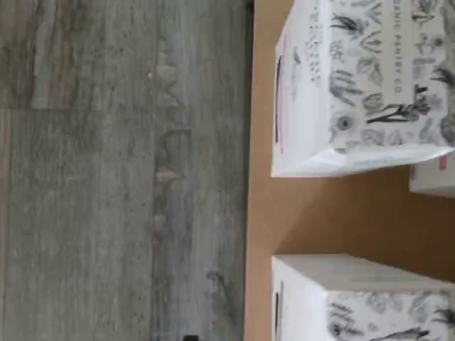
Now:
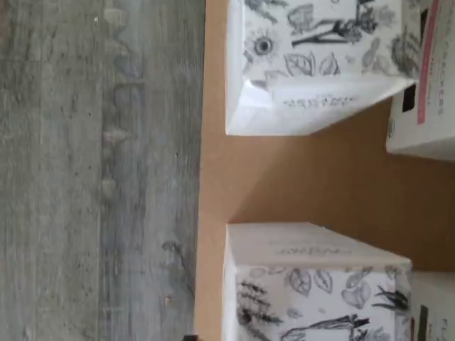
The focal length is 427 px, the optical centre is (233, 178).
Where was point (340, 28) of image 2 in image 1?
[403, 110]
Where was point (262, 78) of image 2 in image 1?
[344, 147]
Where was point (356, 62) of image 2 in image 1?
[415, 135]
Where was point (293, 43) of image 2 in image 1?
[368, 121]
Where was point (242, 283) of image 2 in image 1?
[333, 305]
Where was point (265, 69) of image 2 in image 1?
[346, 141]
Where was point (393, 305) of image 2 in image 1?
[447, 320]
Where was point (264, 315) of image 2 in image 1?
[350, 329]
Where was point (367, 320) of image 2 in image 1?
[427, 332]
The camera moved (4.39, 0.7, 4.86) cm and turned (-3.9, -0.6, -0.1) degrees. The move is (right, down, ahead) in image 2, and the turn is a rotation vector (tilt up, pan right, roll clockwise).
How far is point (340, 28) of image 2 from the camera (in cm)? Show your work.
Match in image 1: (403, 110)
Lens distortion: small
Corrected for the turn = (403, 110) rotated by (3.9, 0.6, 0.1) degrees = (411, 80)
Disparity in x = 411 - 340 = 71 px
Pixels from centre = 411 - 233 = 178 px
Depth = (focal length × move right - pixels from centre × move ahead) / disparity = (427 × 4.39 - 178 × 4.86) / 71 = (1874.53 - 865.08) / 71 = 1009.45 / 71 = 14.2 cm
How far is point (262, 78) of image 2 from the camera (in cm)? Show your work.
Match in image 1: (344, 147)
Lens distortion: small
Corrected for the turn = (344, 147) rotated by (3.9, 0.6, 0.1) degrees = (350, 118)
Disparity in x = 350 - 262 = 88 px
Pixels from centre = 350 - 233 = 117 px
Depth = (focal length × move right - pixels from centre × move ahead) / disparity = (427 × 4.39 - 117 × 4.86) / 88 = (1874.53 - 568.62) / 88 = 1305.91 / 88 = 14.8 cm
